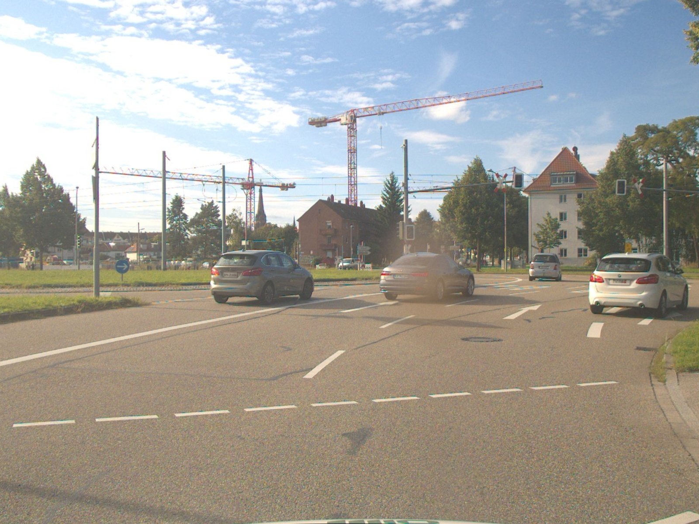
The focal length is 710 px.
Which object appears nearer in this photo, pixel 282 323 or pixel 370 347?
pixel 370 347

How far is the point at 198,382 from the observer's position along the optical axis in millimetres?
8364

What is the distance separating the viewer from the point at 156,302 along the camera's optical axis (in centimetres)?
2093

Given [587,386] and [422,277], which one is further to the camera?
[422,277]

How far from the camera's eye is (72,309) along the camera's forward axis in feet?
57.4

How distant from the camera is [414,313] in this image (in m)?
18.0

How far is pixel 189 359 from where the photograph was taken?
402 inches

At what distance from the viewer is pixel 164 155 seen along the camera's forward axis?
5170 cm

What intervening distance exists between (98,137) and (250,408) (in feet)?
46.0

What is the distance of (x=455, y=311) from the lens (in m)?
18.4

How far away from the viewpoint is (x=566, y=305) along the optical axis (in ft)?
67.1

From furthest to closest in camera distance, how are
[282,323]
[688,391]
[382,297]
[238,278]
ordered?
1. [382,297]
2. [238,278]
3. [282,323]
4. [688,391]

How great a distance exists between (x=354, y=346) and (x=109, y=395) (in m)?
4.98

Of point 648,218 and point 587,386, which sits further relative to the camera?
point 648,218

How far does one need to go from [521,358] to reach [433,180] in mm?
37453

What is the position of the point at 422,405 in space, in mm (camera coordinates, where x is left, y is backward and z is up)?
(-744, -7235, -1404)

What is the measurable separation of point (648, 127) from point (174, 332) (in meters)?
63.3

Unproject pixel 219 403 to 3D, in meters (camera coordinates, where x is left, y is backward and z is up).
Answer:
(1.33, -7.19, -1.38)

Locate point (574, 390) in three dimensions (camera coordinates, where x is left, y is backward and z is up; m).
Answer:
(-2.61, -8.21, -1.42)

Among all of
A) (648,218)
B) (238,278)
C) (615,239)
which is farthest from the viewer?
(615,239)

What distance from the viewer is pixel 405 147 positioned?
47.4m

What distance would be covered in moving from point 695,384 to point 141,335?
9.27m

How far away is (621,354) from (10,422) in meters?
8.75
